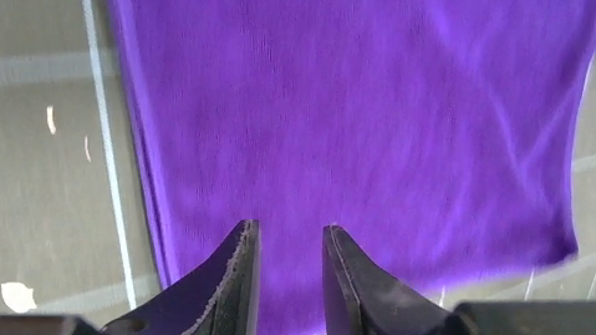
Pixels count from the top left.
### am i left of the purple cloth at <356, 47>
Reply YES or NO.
YES

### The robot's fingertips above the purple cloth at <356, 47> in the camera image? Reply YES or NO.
NO

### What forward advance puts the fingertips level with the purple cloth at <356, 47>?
about 4.6 in

